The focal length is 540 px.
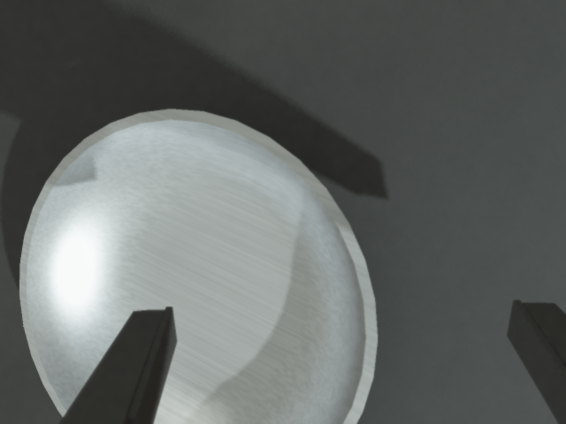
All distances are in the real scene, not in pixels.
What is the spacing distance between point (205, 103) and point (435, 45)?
74mm

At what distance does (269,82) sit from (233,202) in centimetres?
4.0

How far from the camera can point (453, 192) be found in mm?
155

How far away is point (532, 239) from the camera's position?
0.15 m

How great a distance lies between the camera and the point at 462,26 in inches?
5.88

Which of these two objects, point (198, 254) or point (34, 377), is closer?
point (198, 254)

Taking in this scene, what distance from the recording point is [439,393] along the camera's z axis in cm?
16.3

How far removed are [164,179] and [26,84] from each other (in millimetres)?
73

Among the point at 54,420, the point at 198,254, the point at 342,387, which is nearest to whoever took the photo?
the point at 342,387

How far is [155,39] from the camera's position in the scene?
0.18 m

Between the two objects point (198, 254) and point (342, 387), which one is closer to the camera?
point (342, 387)

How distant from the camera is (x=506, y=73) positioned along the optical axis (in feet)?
0.48

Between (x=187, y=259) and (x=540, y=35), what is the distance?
125 mm

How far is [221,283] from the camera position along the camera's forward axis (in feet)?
0.59

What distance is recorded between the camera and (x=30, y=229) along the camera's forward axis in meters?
0.17

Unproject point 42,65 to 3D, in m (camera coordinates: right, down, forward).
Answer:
(-0.089, -0.054, 0.201)

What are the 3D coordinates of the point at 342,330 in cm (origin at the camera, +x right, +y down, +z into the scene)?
(1.7, 3.5, 15.8)

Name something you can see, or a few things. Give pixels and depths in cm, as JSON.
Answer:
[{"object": "bowl", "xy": [208, 259], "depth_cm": 18.1}]
